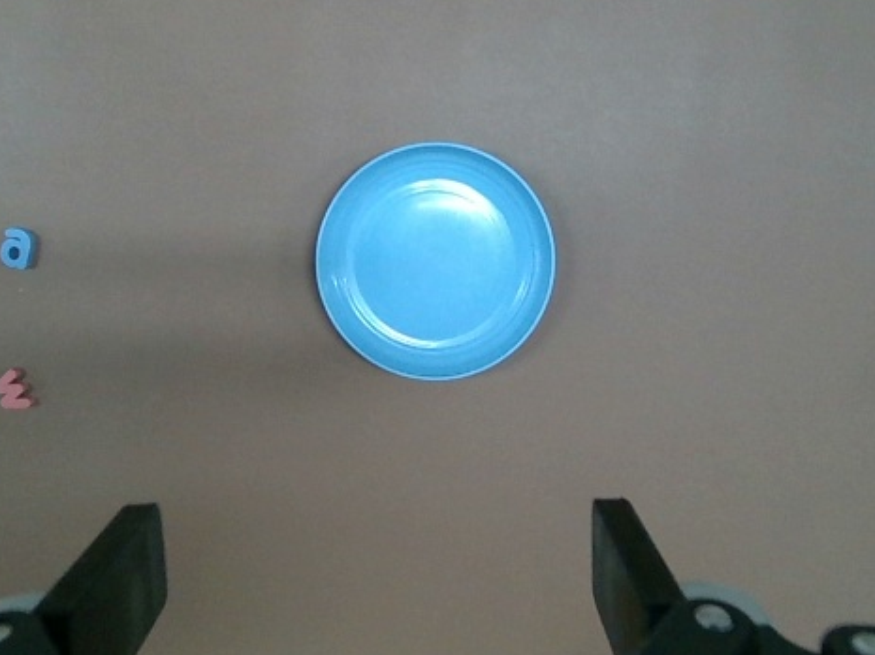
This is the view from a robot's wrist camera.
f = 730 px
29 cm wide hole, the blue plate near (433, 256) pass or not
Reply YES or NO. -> YES.
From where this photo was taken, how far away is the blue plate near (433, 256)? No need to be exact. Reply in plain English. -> Close to 62 cm.
